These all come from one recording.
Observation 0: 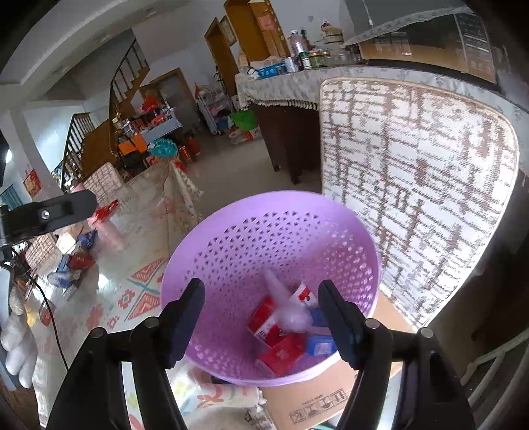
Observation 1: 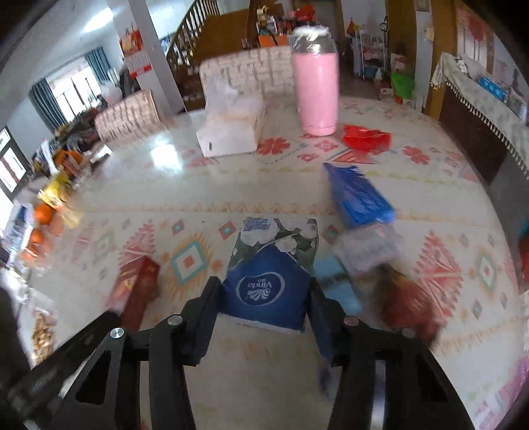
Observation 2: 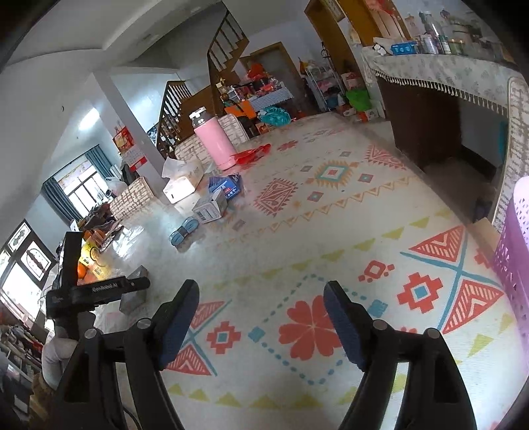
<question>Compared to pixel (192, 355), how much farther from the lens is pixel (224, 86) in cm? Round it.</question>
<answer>Roughly 235 centimeters</answer>
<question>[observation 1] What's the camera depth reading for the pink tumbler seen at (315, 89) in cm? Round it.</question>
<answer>Roughly 24 centimeters</answer>
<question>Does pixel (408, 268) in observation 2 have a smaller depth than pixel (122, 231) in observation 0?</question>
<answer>Yep</answer>
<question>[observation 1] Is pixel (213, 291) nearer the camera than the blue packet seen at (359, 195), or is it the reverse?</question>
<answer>Pixel (213, 291)</answer>
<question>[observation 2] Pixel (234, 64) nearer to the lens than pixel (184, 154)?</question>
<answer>Nope</answer>
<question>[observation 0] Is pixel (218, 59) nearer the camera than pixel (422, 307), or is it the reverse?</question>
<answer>Pixel (422, 307)</answer>
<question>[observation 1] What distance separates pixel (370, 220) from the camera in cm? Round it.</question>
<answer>Roughly 16 centimeters</answer>
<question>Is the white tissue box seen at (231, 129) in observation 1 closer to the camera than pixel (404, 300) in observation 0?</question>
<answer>Yep</answer>
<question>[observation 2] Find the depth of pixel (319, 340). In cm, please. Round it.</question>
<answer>Roughly 13 centimeters</answer>
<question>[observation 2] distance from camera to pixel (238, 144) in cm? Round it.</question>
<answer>Roughly 96 centimeters</answer>
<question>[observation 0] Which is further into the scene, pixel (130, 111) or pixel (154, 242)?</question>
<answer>Pixel (130, 111)</answer>
